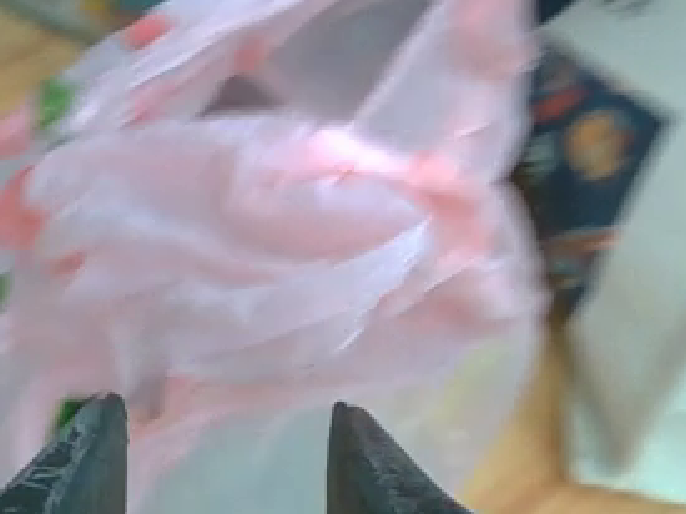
What depth would a depth sensor at the camera report for the point at (248, 358), in m? Reply in plain English. About 0.29 m from the camera.
What depth would a depth sensor at the camera report for the point at (320, 210), in m? Reply in plain English. About 0.29 m from the camera.
What depth would a depth sensor at the camera report for the point at (1, 260), in m? Reply in plain English. About 0.29 m from the camera.
What depth would a depth sensor at the camera report for the point at (662, 33), in m? Reply in plain English. About 0.40 m from the camera.
What depth would a depth sensor at the camera report for the point at (604, 63), in m? Reply in plain English. About 0.42 m from the camera.
What depth would a depth sensor at the camera report for the point at (158, 270), in m? Reply in plain English. About 0.29 m from the camera.
distance from camera to the point at (16, 405), in m? Reply in plain English. The depth is 0.29 m.
How far is it from the point at (158, 270) over to the point at (662, 33), in m? Reply in plain English. It comes to 0.21 m.
